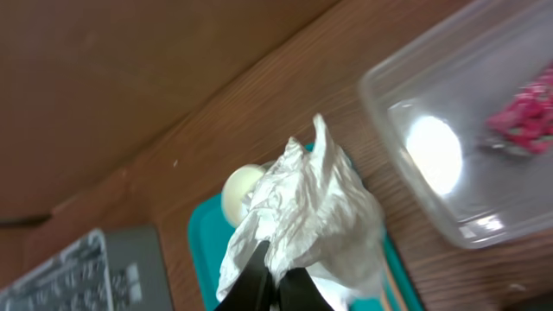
Tell me the distance from the camera to pixel 296,74. In m, please. Reply in plain English. 0.448 metres or so.
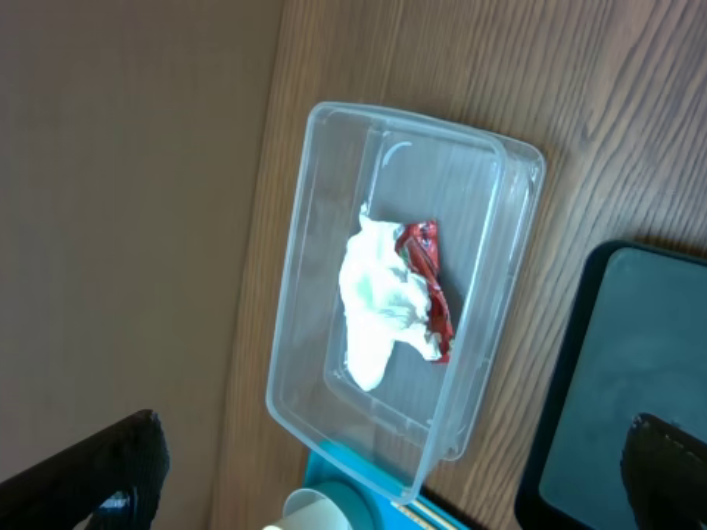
Tell me the distance from the camera to pixel 564,401. In m, please. Reply in plain English. 0.403 metres or so.
